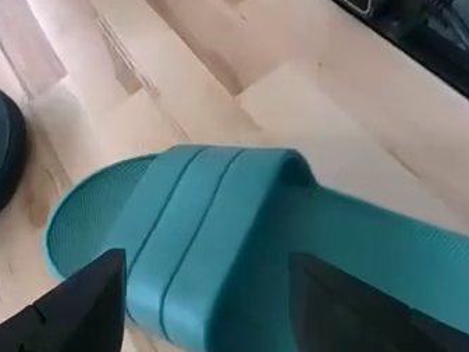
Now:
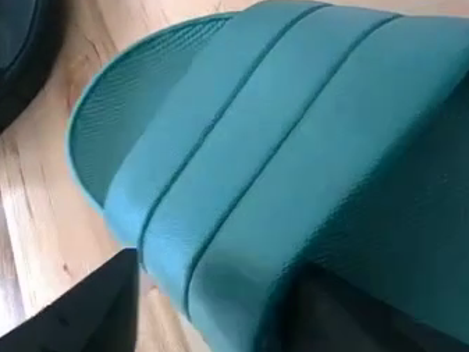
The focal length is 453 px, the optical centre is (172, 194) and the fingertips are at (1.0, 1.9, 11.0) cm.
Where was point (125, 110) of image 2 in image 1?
[91, 216]
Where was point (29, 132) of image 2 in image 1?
out of view
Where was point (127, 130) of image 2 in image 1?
[93, 230]
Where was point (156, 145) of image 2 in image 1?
[121, 235]
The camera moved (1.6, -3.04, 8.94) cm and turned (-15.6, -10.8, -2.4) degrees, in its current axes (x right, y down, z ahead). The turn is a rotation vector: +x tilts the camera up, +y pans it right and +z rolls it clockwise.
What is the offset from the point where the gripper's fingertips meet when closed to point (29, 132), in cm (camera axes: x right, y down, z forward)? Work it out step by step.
In image 1: out of view, so can't triangulate
Depth ≈ 24.7 cm
Right of the camera = (x - centre x) · depth / focal length = (29 - 172) · 24.7 / 453 = -7.8 cm
Down from the camera = (y - centre y) · depth / focal length = (132 - 194) · 24.7 / 453 = -3.4 cm
From the fingertips = (right, down, depth) - fingertips = (-7.8, -3.4, 24.7) - (1.0, 1.9, 11.0) = (-8.8, -5.3, 13.7) cm
Is that point where the fingertips would close? no
